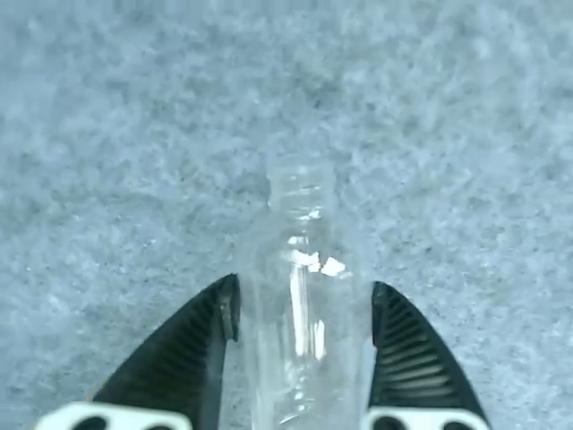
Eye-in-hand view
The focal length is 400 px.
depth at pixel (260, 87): 4.7 inches
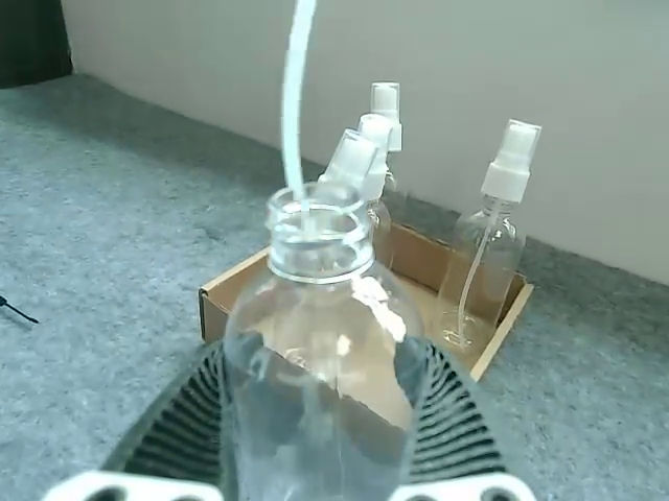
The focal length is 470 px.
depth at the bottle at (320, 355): 3.8 inches
